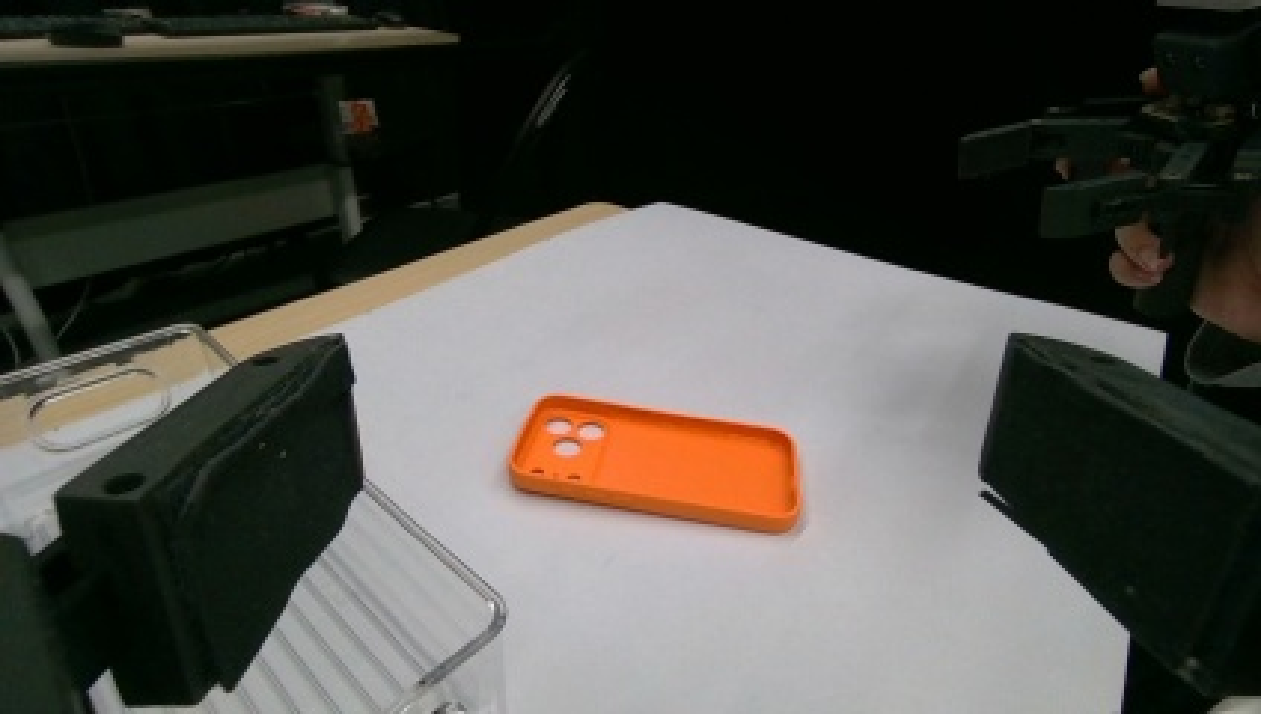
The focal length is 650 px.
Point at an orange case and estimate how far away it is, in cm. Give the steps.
Pixel: (602, 453)
Endpoints: (519, 438), (798, 484)
Apparent size = √((798 - 519)² + (484 - 438)²) = 283 px
Physical size ≈ 15.8 cm
Distance from the camera = focal length · physical size / apparent size = 650 · 15.8 / 283 = 36.3 cm
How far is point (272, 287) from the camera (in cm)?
187.4
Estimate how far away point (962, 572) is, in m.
0.306
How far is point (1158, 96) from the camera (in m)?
0.341
